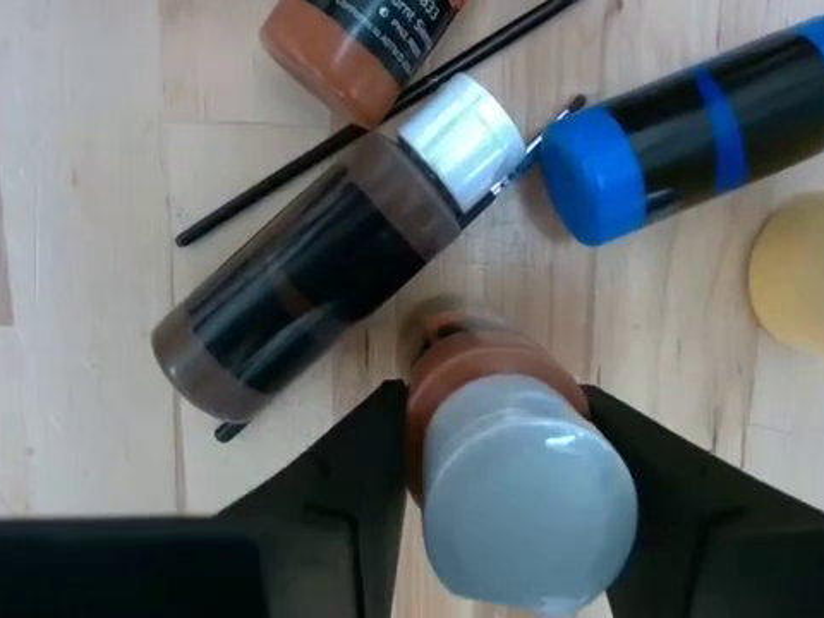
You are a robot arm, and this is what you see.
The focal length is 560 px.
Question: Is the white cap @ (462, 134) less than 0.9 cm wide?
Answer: Nope.

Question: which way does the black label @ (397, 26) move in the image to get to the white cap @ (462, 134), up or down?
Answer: Down.

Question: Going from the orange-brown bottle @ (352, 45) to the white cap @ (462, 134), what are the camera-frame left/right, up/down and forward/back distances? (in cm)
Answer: Right 2.4 cm / down 1.8 cm / forward 0.6 cm.

